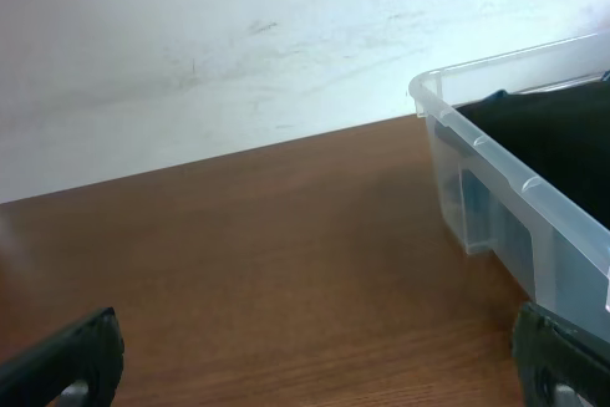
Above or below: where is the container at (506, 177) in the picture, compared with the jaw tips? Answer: above
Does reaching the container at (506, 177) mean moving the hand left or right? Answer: right
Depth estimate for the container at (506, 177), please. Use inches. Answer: ~7.9 inches
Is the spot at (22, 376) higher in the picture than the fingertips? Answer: no
